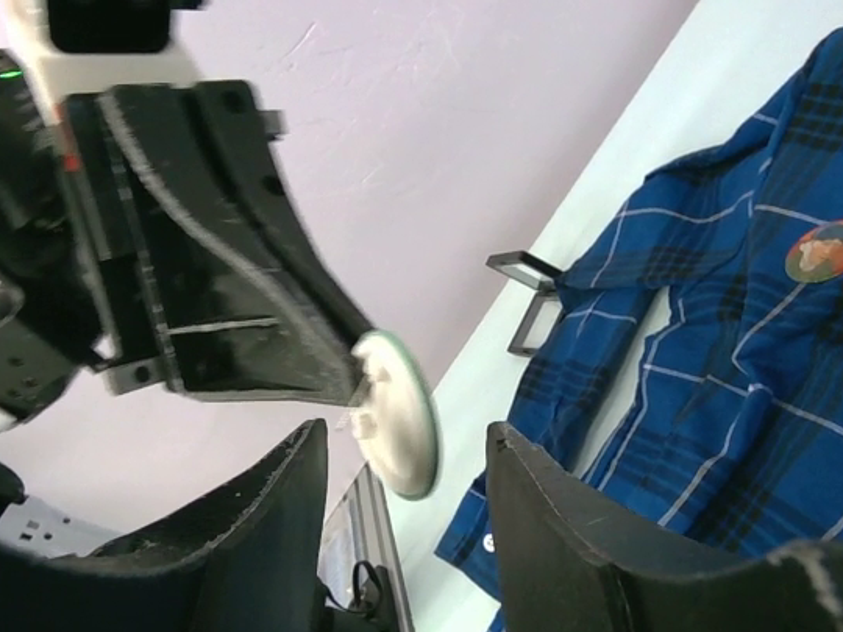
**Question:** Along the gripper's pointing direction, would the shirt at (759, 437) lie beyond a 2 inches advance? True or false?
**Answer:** True

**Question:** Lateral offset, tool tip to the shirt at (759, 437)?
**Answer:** Right by 7.3 inches

